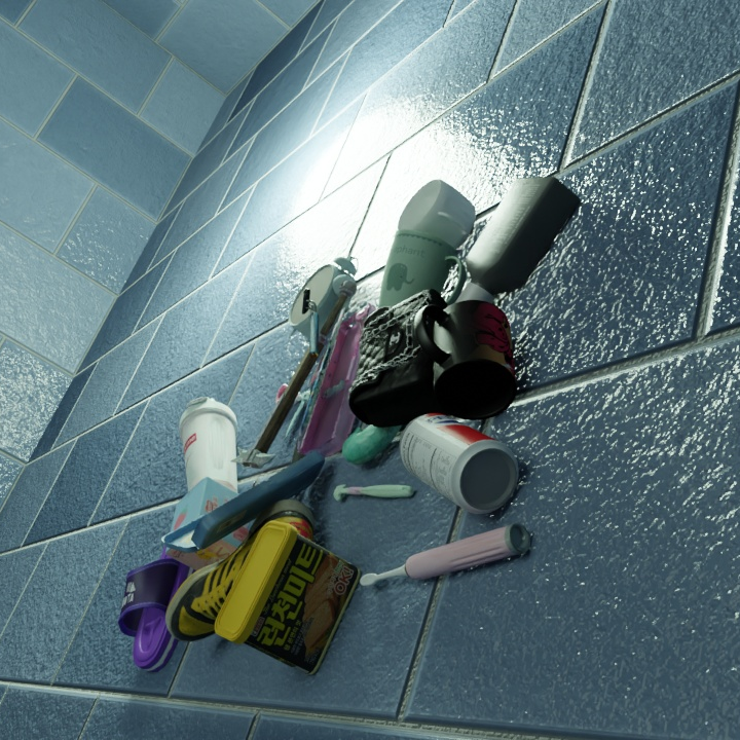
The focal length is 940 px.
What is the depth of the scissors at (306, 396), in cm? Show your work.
Opposite edges: (331, 340), (288, 440)
Actual size parallel to the image plane ≈ 16.2 cm
Size in pixels = sqrt((331 - 288)^2 + (440 - 340)^2) = 109 px
Distance from the camera = focal length * actual size / size in pixels = 940 * 16.2 / 109 = 139.7 cm
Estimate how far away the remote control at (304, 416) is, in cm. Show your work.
Opposite edges: (308, 388), (295, 461)
Actual size parallel to the image plane ≈ 10.2 cm
Size in pixels = sqrt((308 - 295)^2 + (461 - 388)^2) = 74 px
Distance from the camera = focal length * actual size / size in pixels = 940 * 10.2 / 74 = 129.6 cm
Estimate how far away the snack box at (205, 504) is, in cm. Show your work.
Opposite edges: (207, 477), (207, 565)
Actual size parallel to the image plane ≈ 12.0 cm
Size in pixels = 565 - 477 = 88 px
Distance from the camera = focal length * actual size / size in pixels = 940 * 12.0 / 88 = 128.2 cm
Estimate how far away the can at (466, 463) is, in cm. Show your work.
Opposite edges: (403, 430), (514, 494)
Actual size parallel to the image plane ≈ 12.4 cm
Size in pixels = sqrt((514 - 403)^2 + (494 - 430)^2) = 128 px
Distance from the camera = focal length * actual size / size in pixels = 940 * 12.4 / 128 = 91.1 cm
